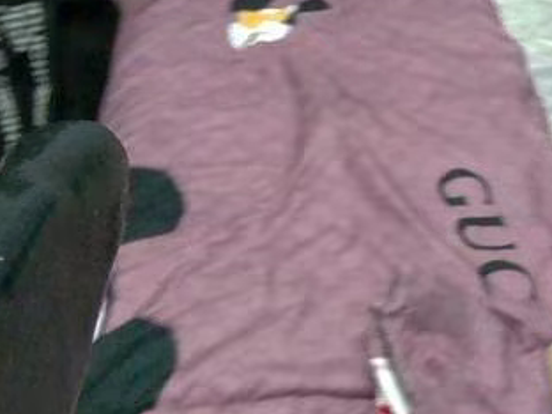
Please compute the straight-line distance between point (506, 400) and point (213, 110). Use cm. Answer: ~37.0 cm
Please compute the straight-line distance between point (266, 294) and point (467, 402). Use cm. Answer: ~15.7 cm
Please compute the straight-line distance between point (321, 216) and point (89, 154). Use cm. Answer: ~47.1 cm
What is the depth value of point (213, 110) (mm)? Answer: ~666 mm
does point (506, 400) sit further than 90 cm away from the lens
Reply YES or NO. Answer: NO
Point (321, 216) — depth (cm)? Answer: ~55.7 cm
